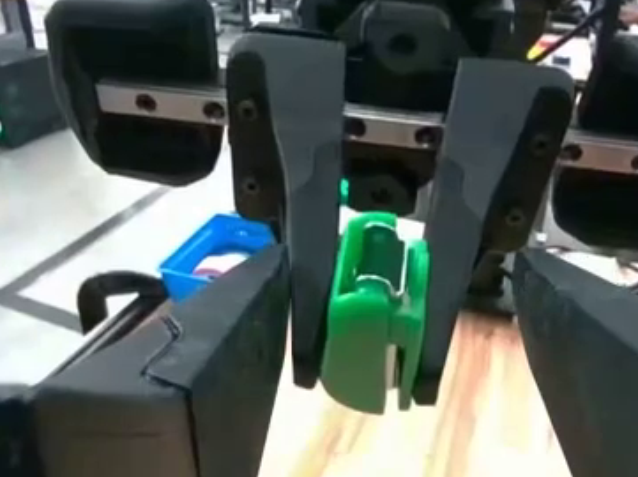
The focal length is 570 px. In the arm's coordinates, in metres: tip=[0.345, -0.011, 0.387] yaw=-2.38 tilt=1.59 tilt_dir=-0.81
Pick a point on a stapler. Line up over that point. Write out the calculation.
Stapler: at (372, 310)
Spot straight below the gripper: (405, 283)
Error right in the image ~ -0.007 m
Error up in the image ~ -0.015 m
Image right, in the arm's axes = (cos(yaw), sin(yaw)) = (cos(-2.38), sin(-2.38)) = (-0.724, -0.690)
Image up, in the arm's axes = (-sin(yaw), cos(yaw)) = (0.690, -0.724)
Move = error right * image right + error up * image up = -0.007 * (-0.724, -0.690) + (-0.015) * (0.690, -0.724) = (-0.005, 0.016) m
Goal = tip + move = (0.345, -0.011) + (-0.005, 0.016) = (0.340, 0.005) m
Length of the move = sqrt((-0.005)**2 + 0.016**2) = 0.017 m
Lined up already (within 0.02 m)? 0.017 < 0.02, so yes
